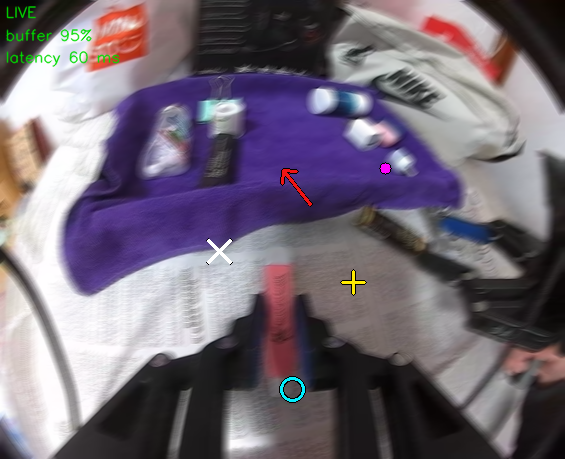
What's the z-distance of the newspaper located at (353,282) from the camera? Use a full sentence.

Judging by eye, the newspaper located at (353,282) is 5.5 inches from the camera.

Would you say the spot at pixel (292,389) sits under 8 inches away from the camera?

Yes.

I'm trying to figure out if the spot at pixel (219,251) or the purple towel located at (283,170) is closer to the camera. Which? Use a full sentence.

In the comparison between the spot at pixel (219,251) and the purple towel located at (283,170), the closer to the camera is the spot at pixel (219,251).

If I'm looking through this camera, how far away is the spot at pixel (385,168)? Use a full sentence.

The distance between the lens and the spot at pixel (385,168) is 7.9 inches.

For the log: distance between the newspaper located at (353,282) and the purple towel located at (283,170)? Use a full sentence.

Going straight from the newspaper located at (353,282) to the purple towel located at (283,170) covers 4.1 inches.

